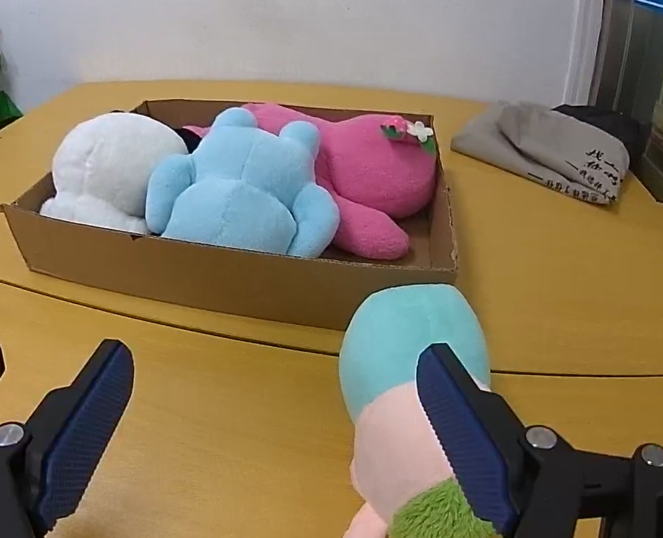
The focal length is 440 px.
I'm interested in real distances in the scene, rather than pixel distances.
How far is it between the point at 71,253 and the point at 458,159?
0.604 m

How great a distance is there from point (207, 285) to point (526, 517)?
35.1 cm

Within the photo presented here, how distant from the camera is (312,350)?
381 mm

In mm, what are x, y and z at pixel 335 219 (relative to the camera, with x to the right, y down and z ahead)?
(4, -47, 416)

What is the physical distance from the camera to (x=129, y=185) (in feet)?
1.319

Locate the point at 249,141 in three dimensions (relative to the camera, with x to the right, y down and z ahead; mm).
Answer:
(-80, -125, 413)

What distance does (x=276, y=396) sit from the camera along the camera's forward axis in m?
0.339

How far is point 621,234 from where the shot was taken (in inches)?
21.79

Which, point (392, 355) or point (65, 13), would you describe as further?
point (65, 13)

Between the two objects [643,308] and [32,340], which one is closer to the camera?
[32,340]

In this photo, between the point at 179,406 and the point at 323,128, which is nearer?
the point at 179,406

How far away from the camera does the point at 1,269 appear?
0.417 meters

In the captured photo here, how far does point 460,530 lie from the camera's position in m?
0.184

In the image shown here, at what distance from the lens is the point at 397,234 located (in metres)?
0.458

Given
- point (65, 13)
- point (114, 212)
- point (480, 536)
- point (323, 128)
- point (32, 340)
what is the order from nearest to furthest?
point (480, 536) < point (32, 340) < point (114, 212) < point (323, 128) < point (65, 13)

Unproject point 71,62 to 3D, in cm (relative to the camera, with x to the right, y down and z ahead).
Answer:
(-75.4, -59.9, 101.1)

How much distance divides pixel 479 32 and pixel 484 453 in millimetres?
1047

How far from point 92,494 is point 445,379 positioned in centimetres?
27.7

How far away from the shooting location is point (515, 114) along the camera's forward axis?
0.703 meters

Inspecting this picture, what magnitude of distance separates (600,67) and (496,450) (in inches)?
44.69

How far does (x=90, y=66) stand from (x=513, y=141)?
112.1cm

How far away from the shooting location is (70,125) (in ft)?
2.566

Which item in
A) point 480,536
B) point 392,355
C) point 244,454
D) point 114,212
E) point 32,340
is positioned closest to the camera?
point 480,536
